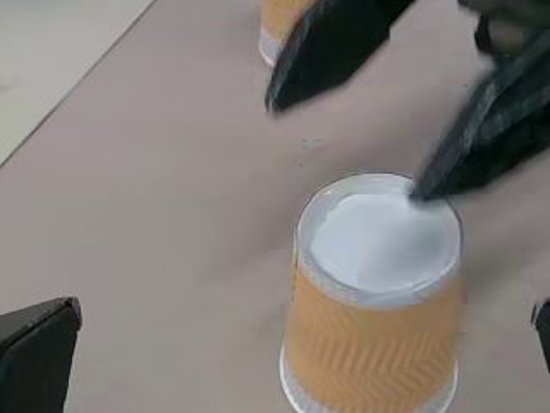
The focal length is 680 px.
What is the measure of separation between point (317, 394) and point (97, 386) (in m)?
0.092

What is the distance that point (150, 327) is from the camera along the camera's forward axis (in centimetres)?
28.4

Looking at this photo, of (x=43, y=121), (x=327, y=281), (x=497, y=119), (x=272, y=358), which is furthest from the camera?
(x=43, y=121)

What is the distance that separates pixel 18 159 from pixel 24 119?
33 mm

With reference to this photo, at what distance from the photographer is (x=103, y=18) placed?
0.455 meters

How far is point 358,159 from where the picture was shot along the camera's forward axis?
0.346 m

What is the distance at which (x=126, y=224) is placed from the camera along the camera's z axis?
32.7 cm

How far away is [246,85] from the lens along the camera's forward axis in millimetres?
395

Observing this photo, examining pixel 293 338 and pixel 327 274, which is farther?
pixel 293 338

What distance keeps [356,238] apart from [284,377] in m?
0.082

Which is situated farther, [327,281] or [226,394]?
[226,394]

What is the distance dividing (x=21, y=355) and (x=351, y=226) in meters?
0.144

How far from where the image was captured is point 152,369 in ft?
0.887

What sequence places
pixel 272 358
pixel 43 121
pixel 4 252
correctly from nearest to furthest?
pixel 272 358, pixel 4 252, pixel 43 121

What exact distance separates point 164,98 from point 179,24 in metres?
0.075

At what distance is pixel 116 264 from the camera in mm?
310

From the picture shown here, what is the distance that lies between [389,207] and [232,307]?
103mm

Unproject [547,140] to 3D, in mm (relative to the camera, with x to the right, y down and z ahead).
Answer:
(63, -15, 161)

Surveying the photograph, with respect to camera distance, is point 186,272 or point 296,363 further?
point 186,272

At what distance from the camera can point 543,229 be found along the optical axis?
0.991 ft

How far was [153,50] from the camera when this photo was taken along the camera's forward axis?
427 millimetres

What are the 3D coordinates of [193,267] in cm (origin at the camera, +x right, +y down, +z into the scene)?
(-3.7, 2.8, 30.6)

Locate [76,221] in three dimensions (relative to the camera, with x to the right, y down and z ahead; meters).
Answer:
(-0.098, 0.007, 0.332)
